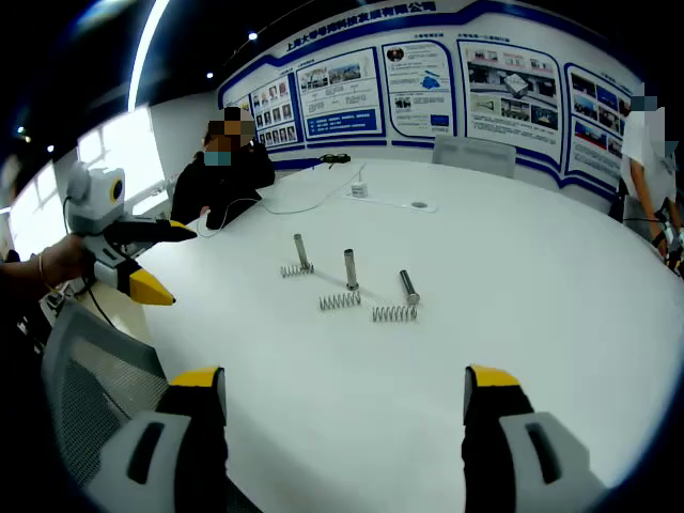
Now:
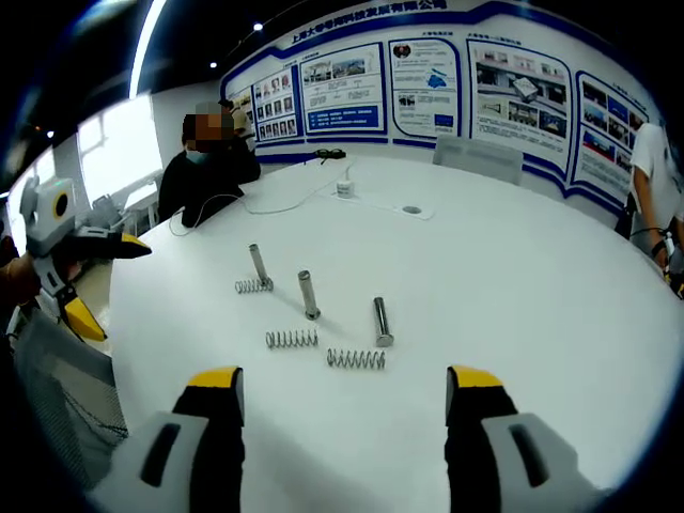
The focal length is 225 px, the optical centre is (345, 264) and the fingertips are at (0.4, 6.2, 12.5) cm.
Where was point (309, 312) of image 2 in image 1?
[350, 284]
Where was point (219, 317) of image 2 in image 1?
[269, 297]
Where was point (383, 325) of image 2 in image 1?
[409, 289]
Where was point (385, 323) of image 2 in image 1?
[411, 288]
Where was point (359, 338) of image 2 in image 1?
[393, 299]
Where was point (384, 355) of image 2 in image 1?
[415, 308]
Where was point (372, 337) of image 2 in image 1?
[402, 298]
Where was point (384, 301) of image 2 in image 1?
[407, 273]
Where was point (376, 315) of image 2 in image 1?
[403, 283]
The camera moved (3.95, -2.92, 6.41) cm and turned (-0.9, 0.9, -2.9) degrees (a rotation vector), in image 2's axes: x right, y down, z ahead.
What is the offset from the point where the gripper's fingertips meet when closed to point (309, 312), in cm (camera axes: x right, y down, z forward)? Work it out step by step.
Same point in image 1: (350, 284)
Lens distortion: small
Corrected for the turn = (350, 284) rotated by (0.9, -0.9, 2.9) degrees = (346, 281)
Shift in x = 346 - 309 = 37 px
Pixels from centre = 346 - 345 = 1 px
Depth = (focal length · move right - pixels from centre · move ahead) / shift = (225 · 3.95 - 1 · 6.41) / 37 = (888.75 - 6.41) / 37 = 882.34 / 37 = 23.8 cm
Right of the camera ≈ -4.0 cm
Down from the camera ≈ 5.3 cm
Offset = (right, down, depth) - fingertips = (-4.0, 5.3, 23.8) - (0.4, 6.2, 12.5) = (-4.4, -0.9, 11.3) cm
Between the fingers? no
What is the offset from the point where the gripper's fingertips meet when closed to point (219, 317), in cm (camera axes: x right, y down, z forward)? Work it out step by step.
Same point in image 1: (269, 297)
Lens distortion: too large to triangulate
Estimated depth ≈ 24.1 cm
Right of the camera ≈ -15.6 cm
Down from the camera ≈ 6.6 cm
Offset = (right, down, depth) - fingertips = (-15.6, 6.6, 24.1) - (0.4, 6.2, 12.5) = (-16.0, 0.4, 11.6) cm
Between the fingers? no
